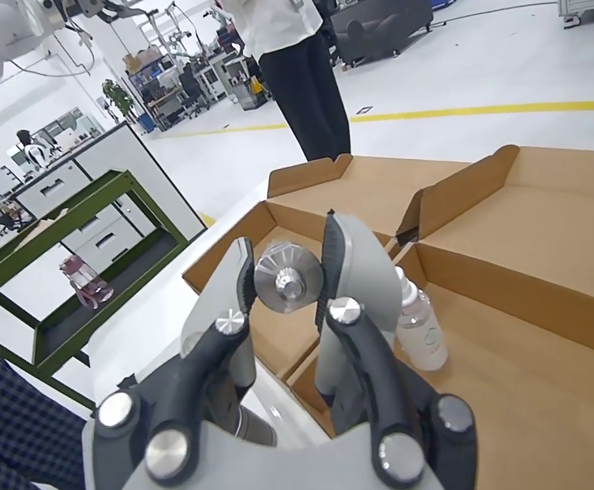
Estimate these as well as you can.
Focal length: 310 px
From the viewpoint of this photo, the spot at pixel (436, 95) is 7.1 ft away.
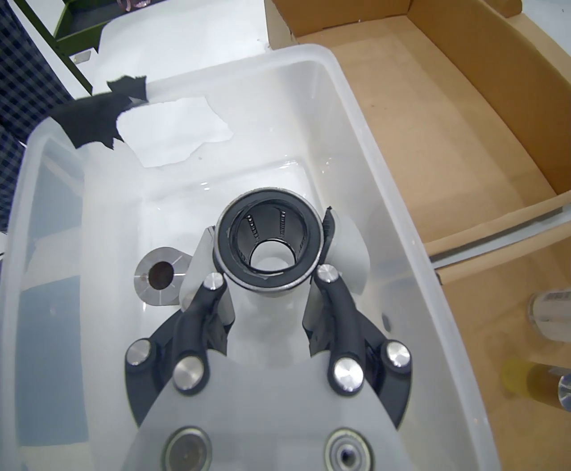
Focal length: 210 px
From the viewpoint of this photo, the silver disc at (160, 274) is 0.5 ft away.
